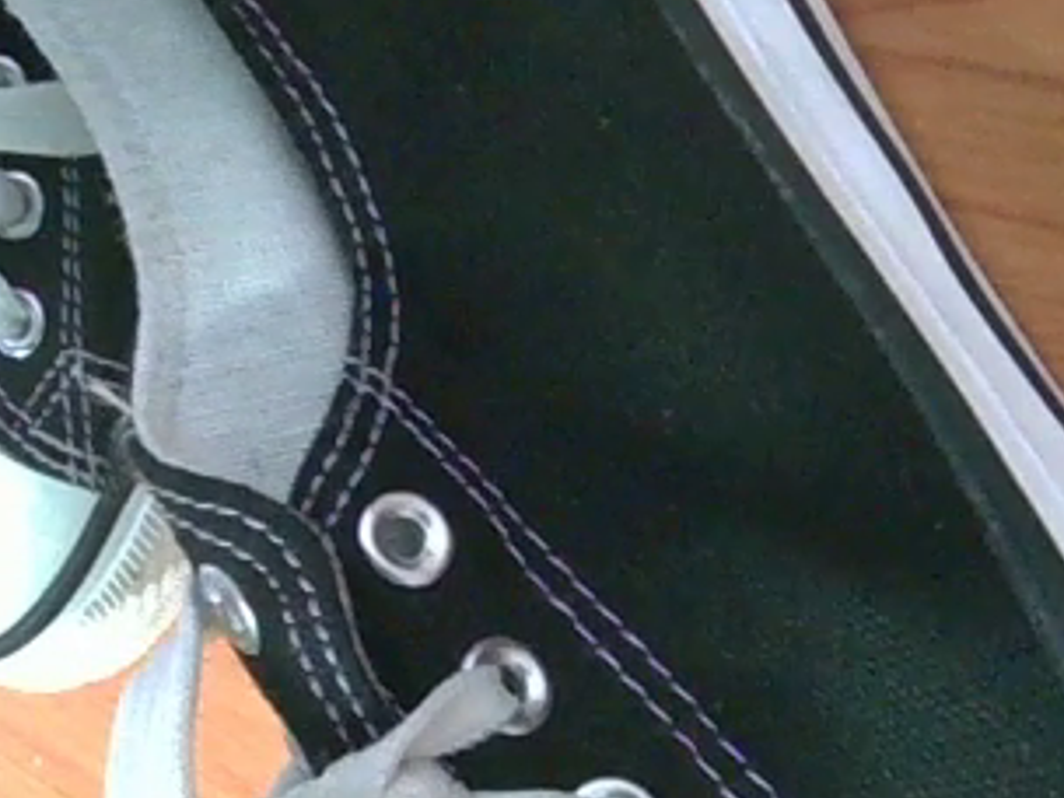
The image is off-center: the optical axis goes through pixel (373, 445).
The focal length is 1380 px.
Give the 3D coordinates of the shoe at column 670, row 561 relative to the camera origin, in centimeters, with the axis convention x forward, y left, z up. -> 13.3, -2.9, -1.1
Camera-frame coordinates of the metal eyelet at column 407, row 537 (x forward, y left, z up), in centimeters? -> 14.1, -0.4, -0.9
